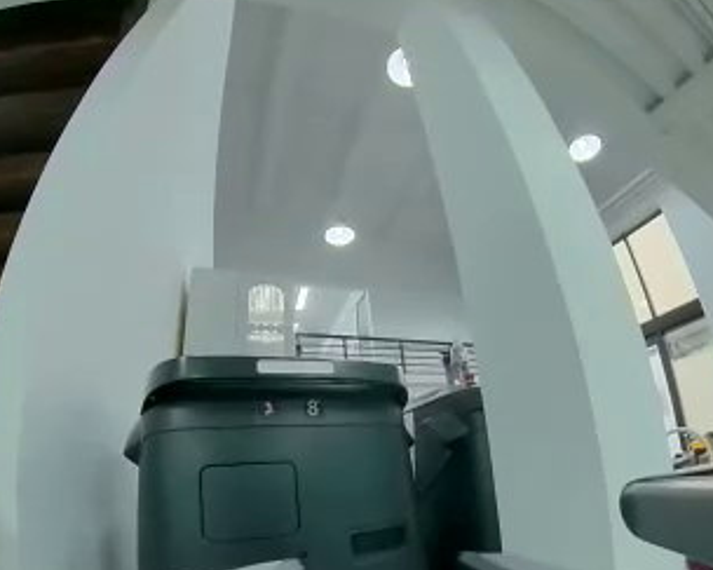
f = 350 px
What's the distance from my viewpoint to the dark grey cabinet near (270, 498)? [m] Round it. 0.5 meters
How far is point (259, 80) from where the picture was taken? [m] Round it. 4.4 meters
From the viewpoint of this shot, is point (273, 205) under 3 meters away? nope
Am I right that point (474, 540) is closer to the camera than point (277, 285), or not? yep
Depth to point (170, 526), please. [m] Round it. 0.4 meters
Camera-to-point (648, 247) range? [m] Round it. 5.1 meters
depth from camera for point (266, 200)
[m] Round it. 5.7 meters
